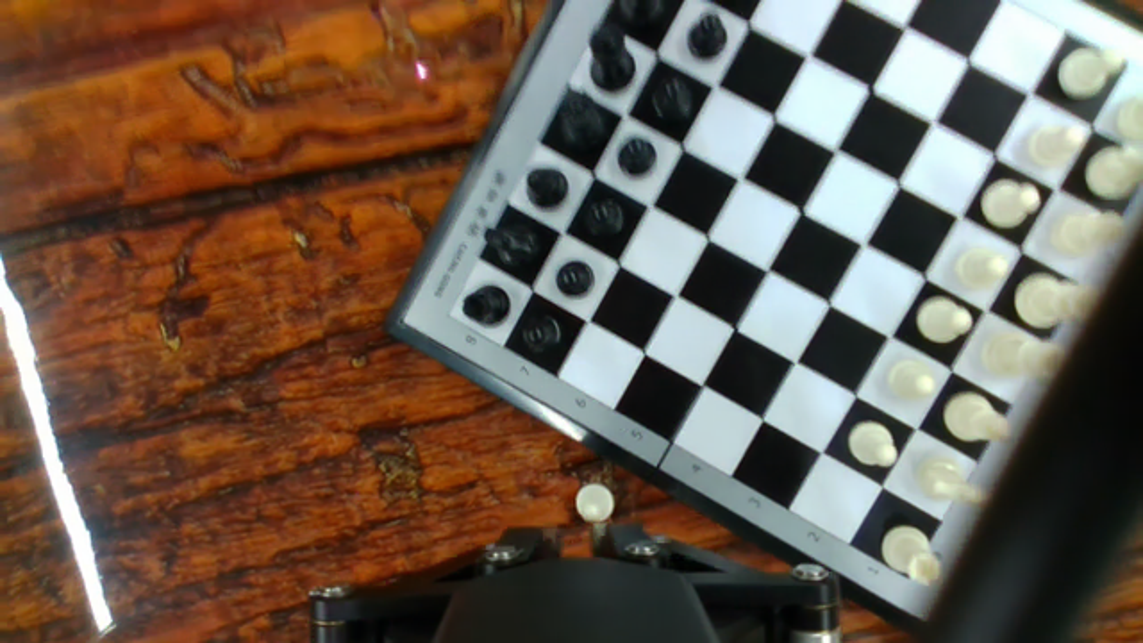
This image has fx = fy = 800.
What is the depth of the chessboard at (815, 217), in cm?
26.9
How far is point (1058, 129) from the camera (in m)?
0.26
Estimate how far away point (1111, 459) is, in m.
0.27
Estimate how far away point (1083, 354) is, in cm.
26.7
